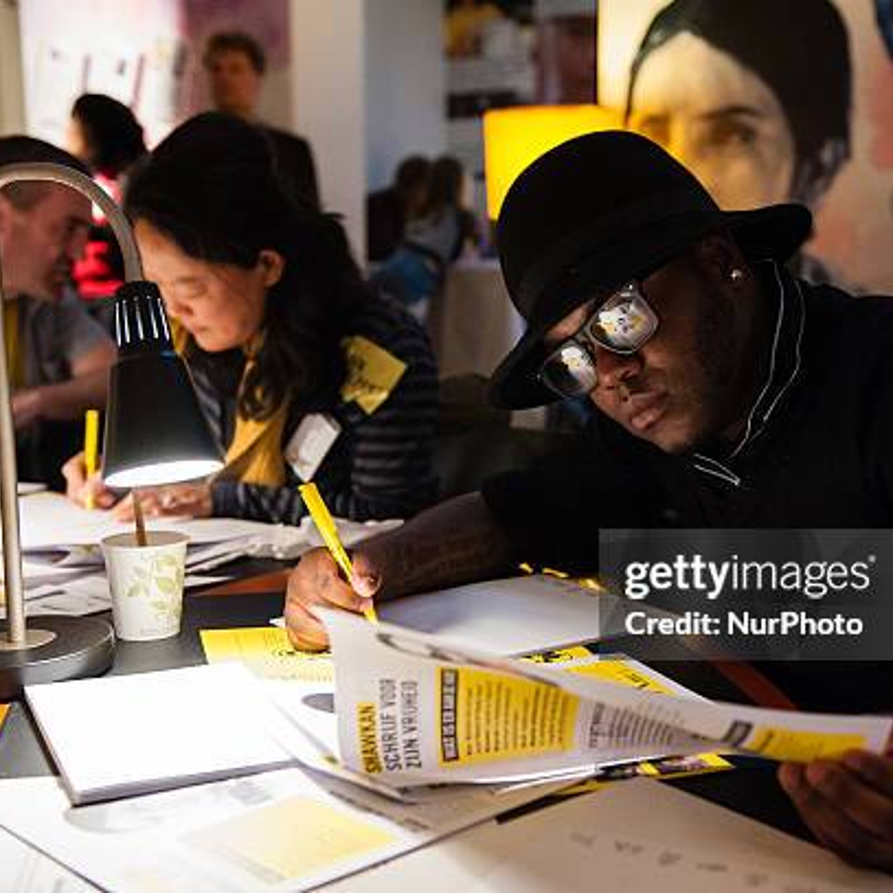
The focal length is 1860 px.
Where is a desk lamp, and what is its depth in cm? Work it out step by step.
Position in the image: (130, 457)
Endpoints: (12, 698), (121, 211)
Apparent size = √((121 - 12)² + (698 - 211)²) = 499 px
True size ≈ 38.6 cm
Distance = focal length · true size / apparent size = 1860 · 38.6 / 499 = 143.9 cm
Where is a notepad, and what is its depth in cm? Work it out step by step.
Position in the image: (154, 729)
Endpoints: (44, 736), (262, 725)
Apparent size = √((262 - 44)² + (736 - 725)²) = 218 px
True size ≈ 15.8 cm
Distance = focal length · true size / apparent size = 1860 · 15.8 / 218 = 134.8 cm
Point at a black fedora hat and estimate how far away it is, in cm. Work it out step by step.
Position in the image: (608, 238)
Endpoints: (507, 288), (799, 205)
Apparent size = √((799 - 507)² + (288 - 205)²) = 304 px
True size ≈ 25.6 cm
Distance = focal length · true size / apparent size = 1860 · 25.6 / 304 = 156.6 cm
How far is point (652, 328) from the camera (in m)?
1.570
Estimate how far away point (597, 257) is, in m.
1.528
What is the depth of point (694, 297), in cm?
161.5
